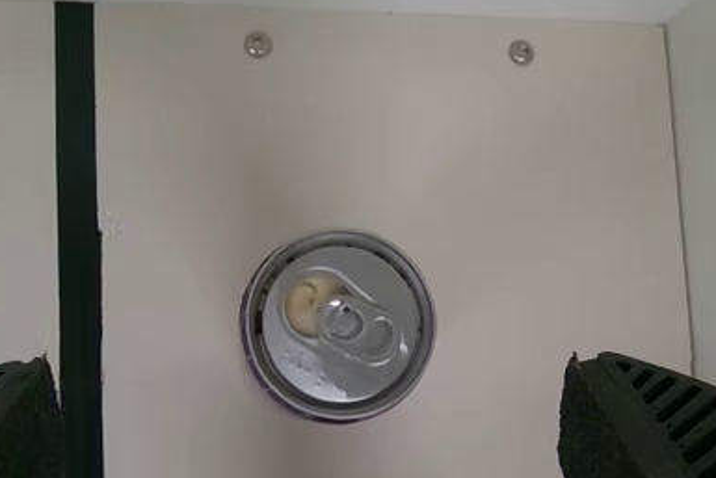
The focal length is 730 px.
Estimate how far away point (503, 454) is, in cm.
36.6
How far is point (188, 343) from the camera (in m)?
0.35
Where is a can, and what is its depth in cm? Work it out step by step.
Position in the image: (335, 317)
Edges: (240, 327), (434, 327)
Size in pixels = 434 - 240 = 194 px
Physical size ≈ 5.6 cm
Depth = focal length * physical size / size in pixels = 730 * 5.6 / 194 = 21.1 cm
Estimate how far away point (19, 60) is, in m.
0.35
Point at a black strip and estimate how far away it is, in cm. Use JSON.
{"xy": [79, 239], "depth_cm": 34.4}
